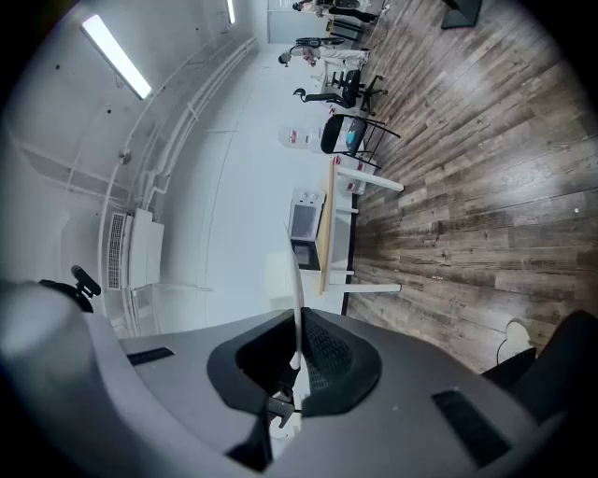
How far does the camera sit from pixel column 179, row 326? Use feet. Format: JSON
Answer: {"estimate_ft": 5.7}
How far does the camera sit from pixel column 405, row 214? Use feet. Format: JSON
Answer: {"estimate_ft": 3.5}
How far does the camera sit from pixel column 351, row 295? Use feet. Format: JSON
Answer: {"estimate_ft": 6.1}
